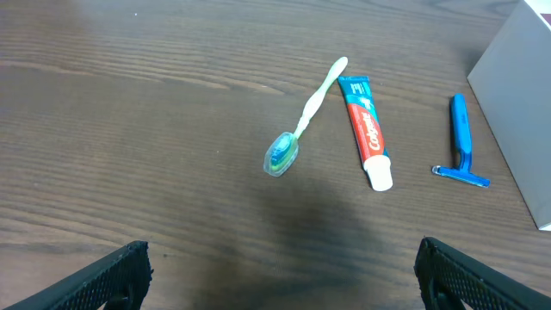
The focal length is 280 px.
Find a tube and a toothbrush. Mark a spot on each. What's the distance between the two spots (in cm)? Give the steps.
Tube: at (355, 87), depth: about 29.3 cm
Toothbrush: at (281, 153), depth: about 23.4 cm
Difference in the image plane: about 10.5 cm
Depth difference = 29.3 - 23.4 = 5.9 cm
Total distance = sqrt(difference in the image plane^2 + depth difference^2) = sqrt(10.5^2 + 5.9^2) = 12.0 cm
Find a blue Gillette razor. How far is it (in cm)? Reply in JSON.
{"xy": [460, 173], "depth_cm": 23.4}
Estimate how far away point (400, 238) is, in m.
0.211
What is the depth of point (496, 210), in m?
0.225
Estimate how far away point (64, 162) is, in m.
0.246
